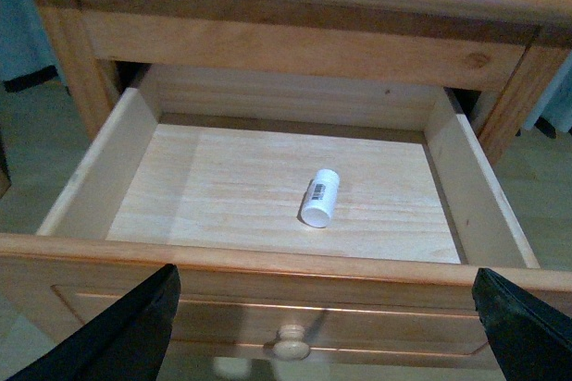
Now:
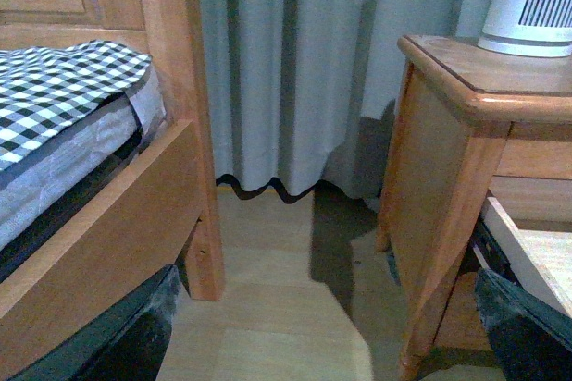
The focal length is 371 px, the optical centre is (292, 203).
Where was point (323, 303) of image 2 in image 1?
hidden
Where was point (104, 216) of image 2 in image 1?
out of view
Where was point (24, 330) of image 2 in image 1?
out of view
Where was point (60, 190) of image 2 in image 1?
out of view
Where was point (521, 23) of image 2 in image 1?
out of view
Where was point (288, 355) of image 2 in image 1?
hidden
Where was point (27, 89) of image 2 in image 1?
out of view
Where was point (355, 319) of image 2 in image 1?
hidden
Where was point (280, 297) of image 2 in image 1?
hidden
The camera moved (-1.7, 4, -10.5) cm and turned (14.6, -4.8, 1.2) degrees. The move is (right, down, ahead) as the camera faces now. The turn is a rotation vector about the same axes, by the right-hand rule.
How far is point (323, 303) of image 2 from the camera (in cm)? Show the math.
In image 1: hidden, so can't triangulate
Estimated depth ≈ 75.8 cm
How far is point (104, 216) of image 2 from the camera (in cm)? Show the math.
In image 1: out of view, so can't triangulate
Estimated depth ≈ 31.6 cm
